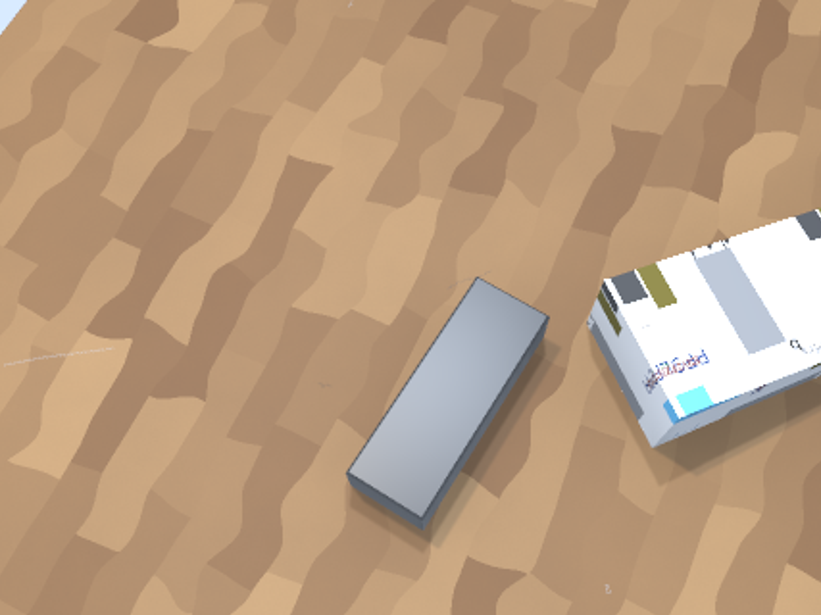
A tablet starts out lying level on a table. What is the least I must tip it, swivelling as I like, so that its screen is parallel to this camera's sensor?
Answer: Approx. 24°.
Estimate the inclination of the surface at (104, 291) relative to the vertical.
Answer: Approx. 90°.
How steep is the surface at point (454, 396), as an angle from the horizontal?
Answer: Approx. 0°.
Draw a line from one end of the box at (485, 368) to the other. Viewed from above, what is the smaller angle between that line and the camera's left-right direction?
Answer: Approx. 58°.
